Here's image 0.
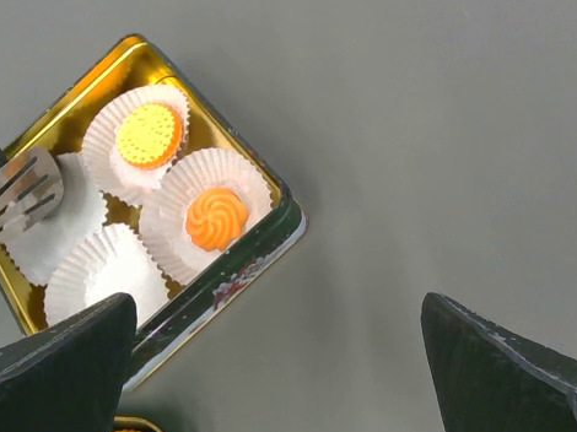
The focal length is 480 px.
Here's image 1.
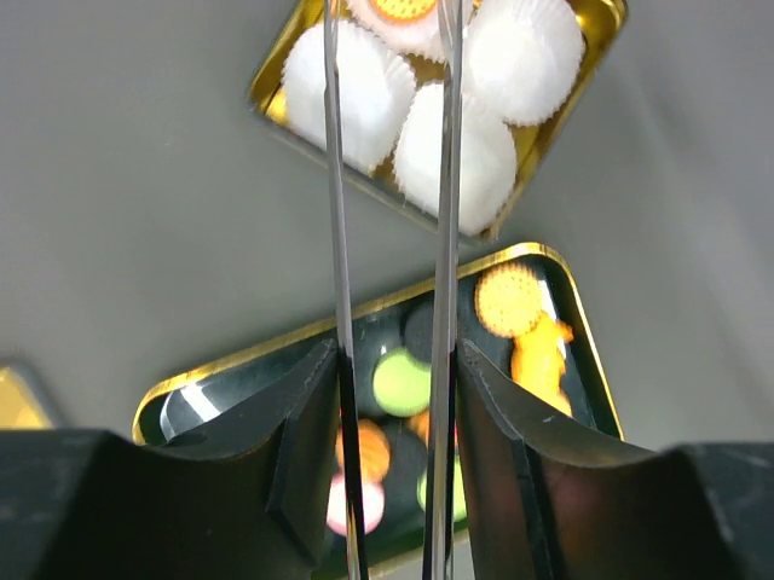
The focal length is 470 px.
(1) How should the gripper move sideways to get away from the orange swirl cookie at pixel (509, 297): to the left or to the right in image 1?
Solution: left
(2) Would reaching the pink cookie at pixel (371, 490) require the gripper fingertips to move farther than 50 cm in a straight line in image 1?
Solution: no
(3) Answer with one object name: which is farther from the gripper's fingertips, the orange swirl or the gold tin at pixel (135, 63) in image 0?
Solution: the gold tin
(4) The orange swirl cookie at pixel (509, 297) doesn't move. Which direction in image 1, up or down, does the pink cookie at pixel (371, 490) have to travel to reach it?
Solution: up
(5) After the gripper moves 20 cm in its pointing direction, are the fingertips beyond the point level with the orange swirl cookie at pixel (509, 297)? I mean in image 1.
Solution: yes
